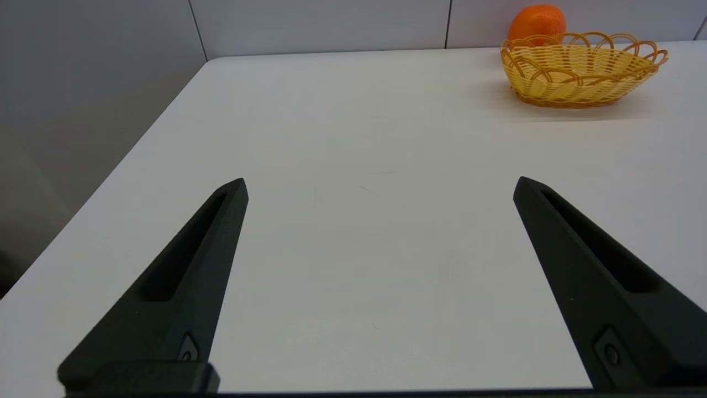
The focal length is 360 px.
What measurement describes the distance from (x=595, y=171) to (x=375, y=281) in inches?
9.34

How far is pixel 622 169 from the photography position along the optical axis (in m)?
0.325

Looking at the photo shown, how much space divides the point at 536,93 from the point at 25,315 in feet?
1.644

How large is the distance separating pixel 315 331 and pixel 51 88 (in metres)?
0.737

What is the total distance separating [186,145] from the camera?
1.266 feet

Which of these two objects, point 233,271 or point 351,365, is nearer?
point 351,365

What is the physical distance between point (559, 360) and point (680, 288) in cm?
10.6

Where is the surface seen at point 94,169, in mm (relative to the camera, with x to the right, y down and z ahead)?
(-570, -73, 760)

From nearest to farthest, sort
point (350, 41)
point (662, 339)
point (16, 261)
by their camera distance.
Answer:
point (662, 339) < point (350, 41) < point (16, 261)

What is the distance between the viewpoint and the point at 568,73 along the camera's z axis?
0.408 meters

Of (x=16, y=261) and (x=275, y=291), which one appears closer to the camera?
(x=275, y=291)

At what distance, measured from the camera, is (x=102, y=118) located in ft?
2.220

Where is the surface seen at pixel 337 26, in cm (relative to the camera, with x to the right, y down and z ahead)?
(-3.4, -28.4, 56.9)

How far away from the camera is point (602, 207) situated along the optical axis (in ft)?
0.947

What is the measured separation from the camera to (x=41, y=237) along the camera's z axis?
90.6 cm

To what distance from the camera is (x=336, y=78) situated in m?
0.510

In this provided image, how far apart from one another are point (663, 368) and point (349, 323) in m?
0.173

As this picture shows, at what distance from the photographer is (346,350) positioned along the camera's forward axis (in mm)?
205

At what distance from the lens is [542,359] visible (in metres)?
0.197

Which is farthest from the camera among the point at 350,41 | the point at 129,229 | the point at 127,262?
the point at 350,41

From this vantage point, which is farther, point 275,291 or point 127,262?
point 127,262

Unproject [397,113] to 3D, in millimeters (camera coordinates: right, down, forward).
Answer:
(46, -108, 424)

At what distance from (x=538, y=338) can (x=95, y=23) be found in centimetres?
73.6
